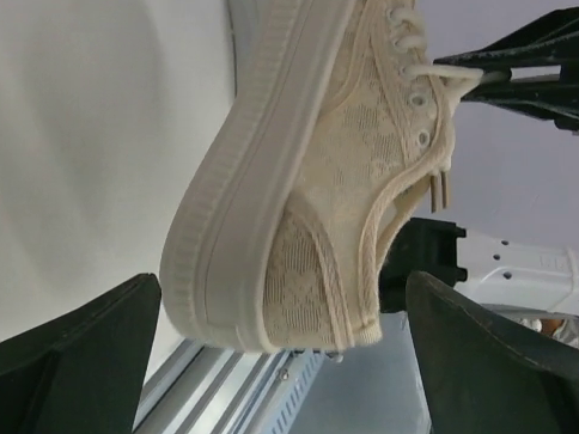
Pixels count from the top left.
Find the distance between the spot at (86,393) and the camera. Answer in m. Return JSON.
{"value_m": 0.095}
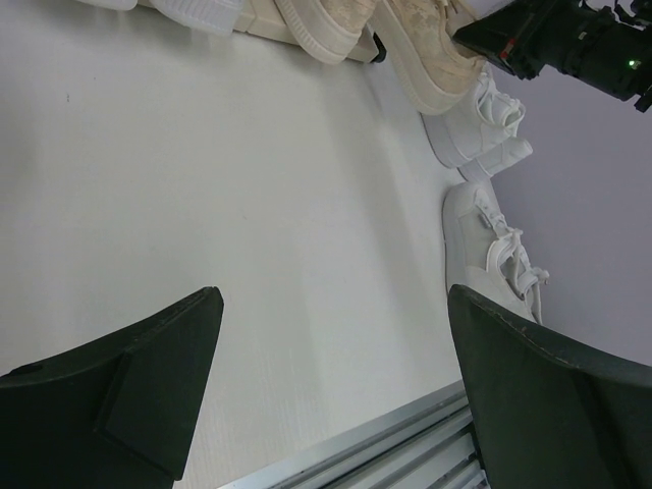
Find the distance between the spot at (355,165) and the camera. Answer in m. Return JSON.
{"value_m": 0.488}
